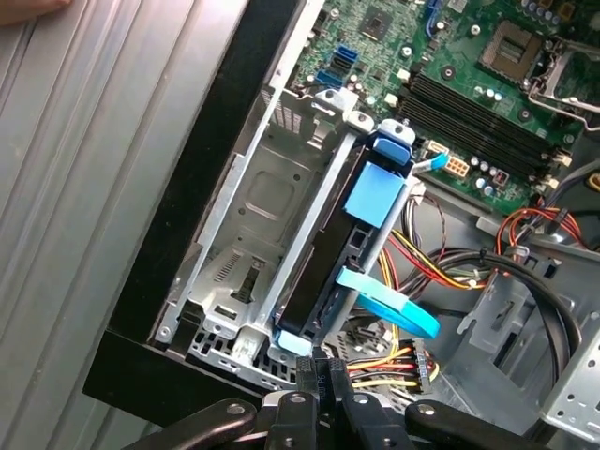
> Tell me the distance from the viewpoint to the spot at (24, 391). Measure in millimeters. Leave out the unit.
357
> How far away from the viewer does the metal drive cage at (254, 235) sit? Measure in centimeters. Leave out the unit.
33.4
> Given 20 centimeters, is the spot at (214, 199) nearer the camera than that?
yes
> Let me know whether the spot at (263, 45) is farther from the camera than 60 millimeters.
yes
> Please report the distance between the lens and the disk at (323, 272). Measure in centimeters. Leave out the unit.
18.6
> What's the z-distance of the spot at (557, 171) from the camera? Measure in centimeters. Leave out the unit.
29.5
